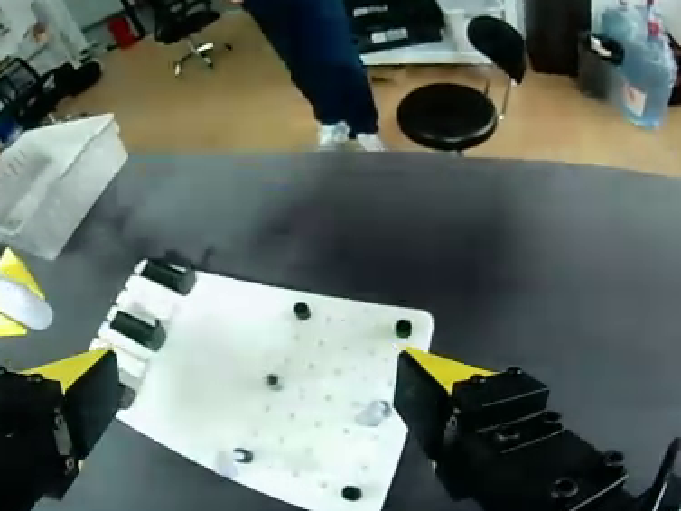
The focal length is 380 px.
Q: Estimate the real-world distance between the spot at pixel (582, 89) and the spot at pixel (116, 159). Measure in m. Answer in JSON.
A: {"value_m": 2.04}
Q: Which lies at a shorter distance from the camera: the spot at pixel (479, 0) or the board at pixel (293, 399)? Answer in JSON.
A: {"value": "board at pixel (293, 399)"}
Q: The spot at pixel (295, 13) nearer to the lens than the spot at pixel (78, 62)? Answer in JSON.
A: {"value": true}
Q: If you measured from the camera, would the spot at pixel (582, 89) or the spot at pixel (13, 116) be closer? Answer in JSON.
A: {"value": "spot at pixel (582, 89)"}
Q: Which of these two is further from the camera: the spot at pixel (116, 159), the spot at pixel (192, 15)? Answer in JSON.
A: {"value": "spot at pixel (192, 15)"}
